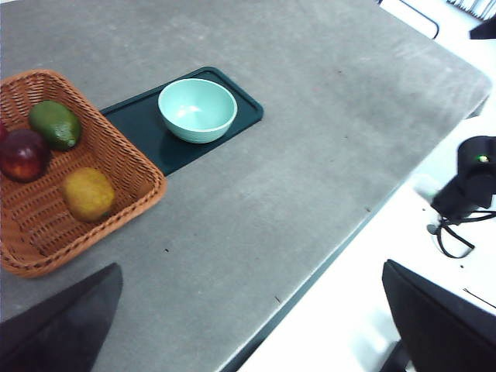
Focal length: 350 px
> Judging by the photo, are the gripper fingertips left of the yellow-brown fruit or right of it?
right
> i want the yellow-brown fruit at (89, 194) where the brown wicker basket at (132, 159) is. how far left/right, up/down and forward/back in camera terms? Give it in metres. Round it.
right: 0.04 meters; up: 0.05 meters; forward: 0.04 meters
